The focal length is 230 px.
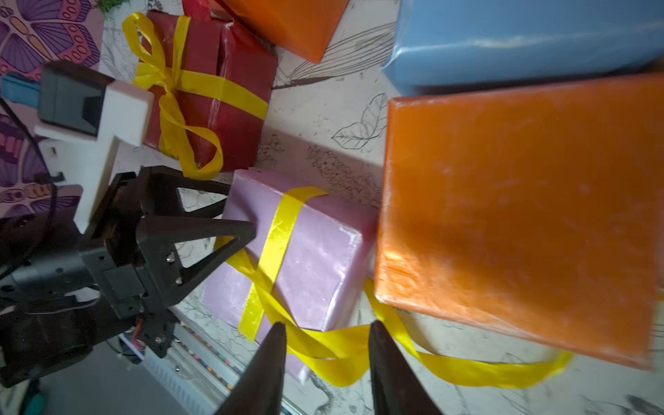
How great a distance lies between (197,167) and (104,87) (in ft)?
0.34

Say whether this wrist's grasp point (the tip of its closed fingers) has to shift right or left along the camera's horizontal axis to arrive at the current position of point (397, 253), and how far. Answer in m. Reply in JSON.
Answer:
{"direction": "right", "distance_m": 0.046}

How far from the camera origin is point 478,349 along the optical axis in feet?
0.67

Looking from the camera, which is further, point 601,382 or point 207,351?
point 207,351

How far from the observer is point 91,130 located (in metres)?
0.14

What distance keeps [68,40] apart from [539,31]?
0.73 m

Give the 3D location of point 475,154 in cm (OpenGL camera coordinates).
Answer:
(8.6, 2.6, -13.5)

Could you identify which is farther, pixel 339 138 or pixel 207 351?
pixel 207 351

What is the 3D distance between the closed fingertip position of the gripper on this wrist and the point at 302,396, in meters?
0.25

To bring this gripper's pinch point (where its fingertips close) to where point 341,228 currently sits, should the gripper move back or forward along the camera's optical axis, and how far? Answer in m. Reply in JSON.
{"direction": "forward", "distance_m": 0.074}

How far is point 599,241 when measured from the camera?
0.11 meters

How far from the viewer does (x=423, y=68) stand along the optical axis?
0.16 meters

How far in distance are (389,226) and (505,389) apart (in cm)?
17.7

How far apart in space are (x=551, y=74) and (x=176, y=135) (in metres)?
0.29

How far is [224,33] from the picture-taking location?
8.39 inches

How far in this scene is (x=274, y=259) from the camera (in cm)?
19.3

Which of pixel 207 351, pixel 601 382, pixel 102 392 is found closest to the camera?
pixel 601 382

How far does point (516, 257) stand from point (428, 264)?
0.04m

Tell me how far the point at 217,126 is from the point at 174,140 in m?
0.04

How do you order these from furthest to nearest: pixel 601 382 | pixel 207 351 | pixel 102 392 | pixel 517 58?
pixel 102 392
pixel 207 351
pixel 601 382
pixel 517 58

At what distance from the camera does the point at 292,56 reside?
272 mm

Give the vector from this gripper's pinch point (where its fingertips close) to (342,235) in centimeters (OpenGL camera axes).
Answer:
(1.1, 2.9, -7.4)

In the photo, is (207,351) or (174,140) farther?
(207,351)

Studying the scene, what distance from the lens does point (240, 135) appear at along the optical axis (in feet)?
0.83

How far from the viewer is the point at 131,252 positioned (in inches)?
6.12

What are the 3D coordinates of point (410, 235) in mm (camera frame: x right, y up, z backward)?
(54, -19, -150)

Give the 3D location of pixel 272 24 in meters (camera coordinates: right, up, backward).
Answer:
(-0.048, 0.149, -0.209)
